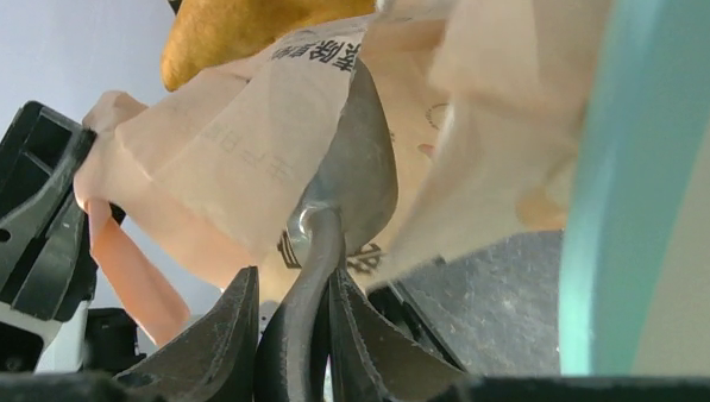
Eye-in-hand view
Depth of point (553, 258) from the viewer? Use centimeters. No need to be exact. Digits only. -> 40
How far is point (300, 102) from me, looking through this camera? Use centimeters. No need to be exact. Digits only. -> 17
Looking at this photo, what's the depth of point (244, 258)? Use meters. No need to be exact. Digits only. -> 0.17
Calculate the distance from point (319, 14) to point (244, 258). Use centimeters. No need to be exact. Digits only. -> 39
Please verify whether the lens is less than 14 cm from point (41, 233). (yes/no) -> No.
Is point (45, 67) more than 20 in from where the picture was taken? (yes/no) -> Yes.
